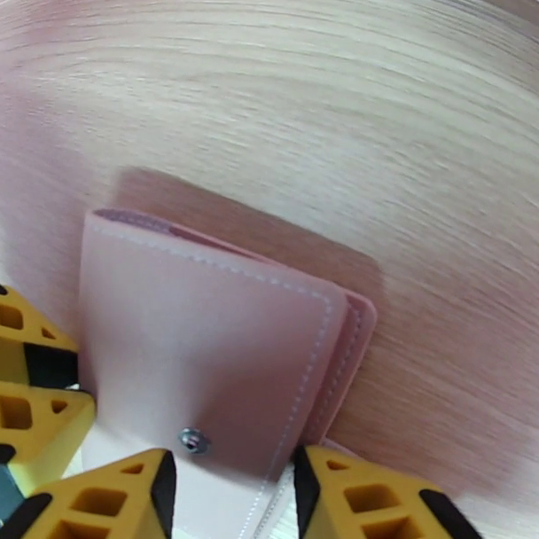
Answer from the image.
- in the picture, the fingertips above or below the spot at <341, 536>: Above.
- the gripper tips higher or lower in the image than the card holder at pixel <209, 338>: Lower.
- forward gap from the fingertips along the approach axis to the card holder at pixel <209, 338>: 0.013 m.
